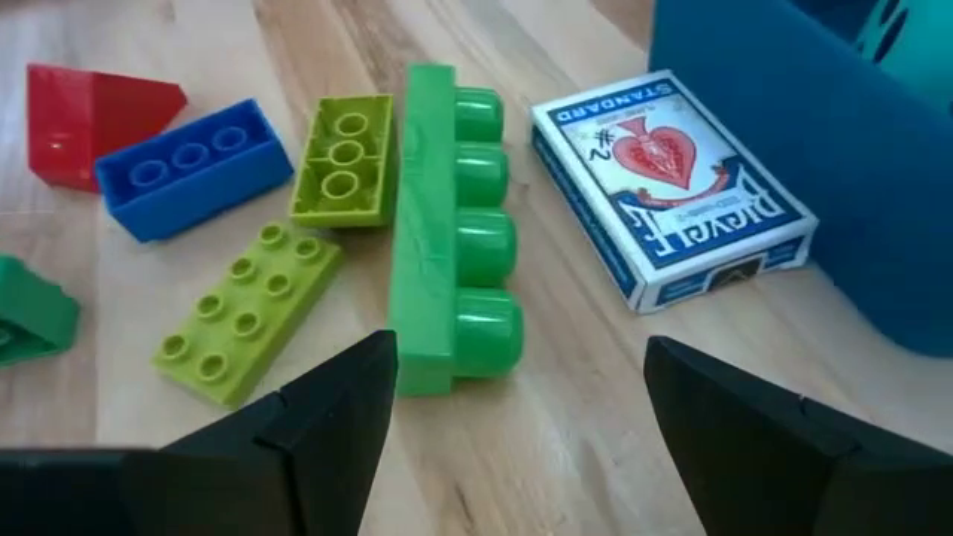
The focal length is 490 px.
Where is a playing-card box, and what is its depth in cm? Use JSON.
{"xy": [696, 224], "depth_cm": 16.3}
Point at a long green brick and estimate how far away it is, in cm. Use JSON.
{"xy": [454, 314], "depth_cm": 13.6}
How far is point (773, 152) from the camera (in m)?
0.170
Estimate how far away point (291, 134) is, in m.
0.223
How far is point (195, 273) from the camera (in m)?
0.183
